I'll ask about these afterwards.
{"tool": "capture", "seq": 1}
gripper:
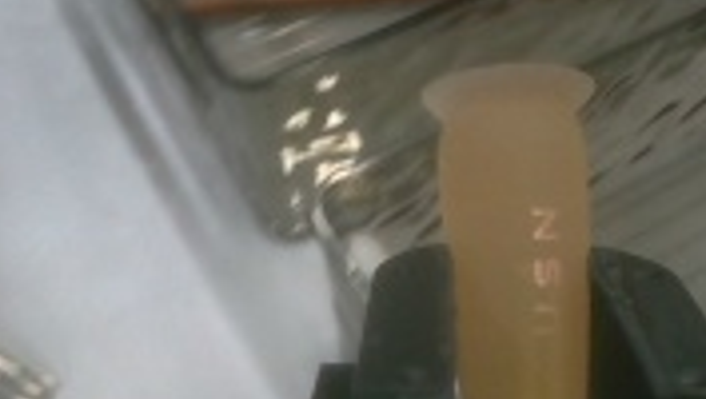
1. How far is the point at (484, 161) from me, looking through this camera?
8.8 centimeters
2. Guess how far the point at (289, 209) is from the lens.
26.7 centimeters
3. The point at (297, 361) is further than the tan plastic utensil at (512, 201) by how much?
17.1 centimeters
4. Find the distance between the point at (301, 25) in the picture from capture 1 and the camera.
32.4 centimeters
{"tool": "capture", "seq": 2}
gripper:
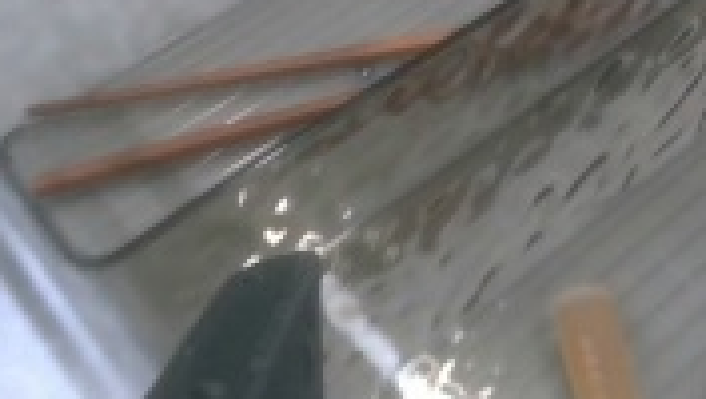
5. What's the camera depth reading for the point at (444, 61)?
24.6 centimeters
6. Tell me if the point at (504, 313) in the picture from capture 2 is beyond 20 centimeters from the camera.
yes
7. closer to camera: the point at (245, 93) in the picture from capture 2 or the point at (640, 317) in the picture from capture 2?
the point at (640, 317) in the picture from capture 2
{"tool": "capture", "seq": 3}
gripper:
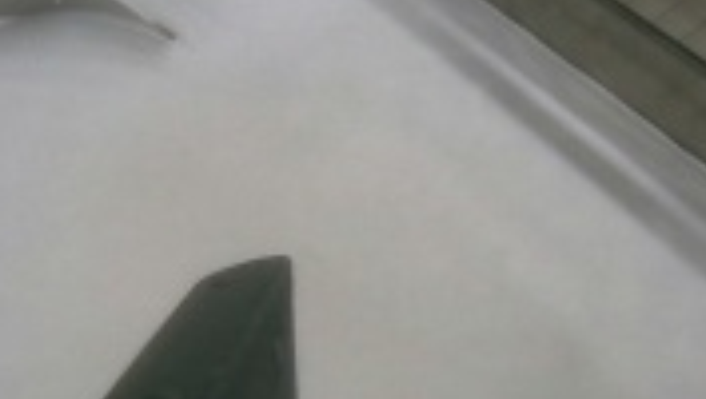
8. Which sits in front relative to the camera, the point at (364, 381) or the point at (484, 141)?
the point at (364, 381)
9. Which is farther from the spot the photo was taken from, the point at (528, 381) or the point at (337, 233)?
the point at (337, 233)
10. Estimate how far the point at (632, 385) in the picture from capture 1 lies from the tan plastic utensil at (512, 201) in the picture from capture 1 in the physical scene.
2.2 centimeters
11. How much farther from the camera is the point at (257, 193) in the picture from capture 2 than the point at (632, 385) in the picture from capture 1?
15.6 centimeters
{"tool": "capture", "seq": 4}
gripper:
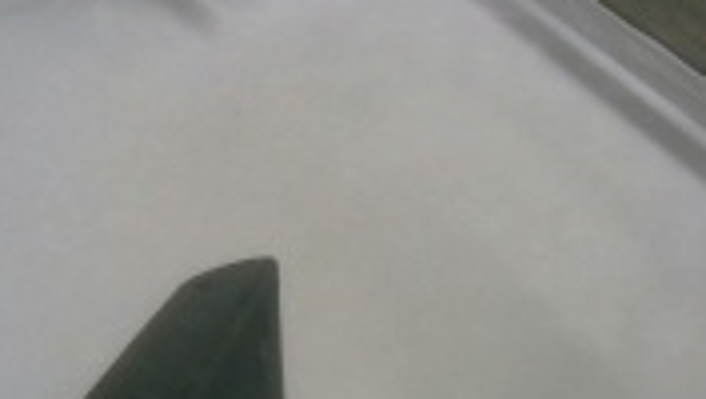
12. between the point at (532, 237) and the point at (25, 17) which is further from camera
the point at (25, 17)
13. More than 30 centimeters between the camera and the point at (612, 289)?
no
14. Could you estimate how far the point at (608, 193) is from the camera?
20.4 centimeters
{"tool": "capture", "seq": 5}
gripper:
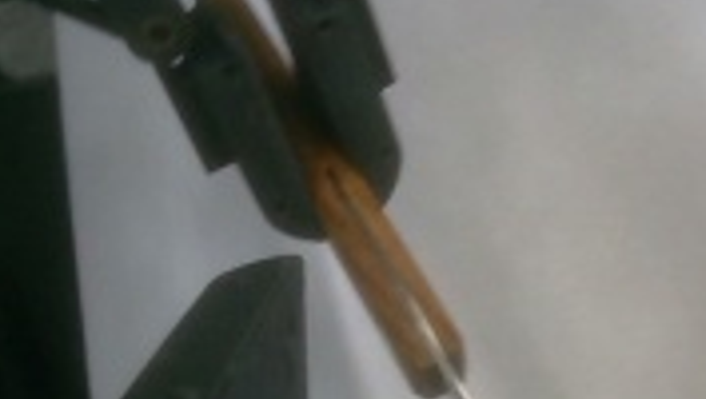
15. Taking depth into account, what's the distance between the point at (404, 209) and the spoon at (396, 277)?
6.8 centimeters
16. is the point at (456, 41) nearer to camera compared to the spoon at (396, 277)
no
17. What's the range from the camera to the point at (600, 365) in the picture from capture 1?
8.1 centimeters
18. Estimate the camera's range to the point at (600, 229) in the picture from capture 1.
27.1 centimeters
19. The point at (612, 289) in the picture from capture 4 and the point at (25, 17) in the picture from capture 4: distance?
19.5 centimeters
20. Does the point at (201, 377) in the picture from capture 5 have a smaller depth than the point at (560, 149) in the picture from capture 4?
yes
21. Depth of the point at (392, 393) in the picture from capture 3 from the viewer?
19.3 centimeters
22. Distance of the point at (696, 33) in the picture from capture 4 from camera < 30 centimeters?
yes
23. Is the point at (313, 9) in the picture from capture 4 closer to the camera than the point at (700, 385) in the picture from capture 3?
no
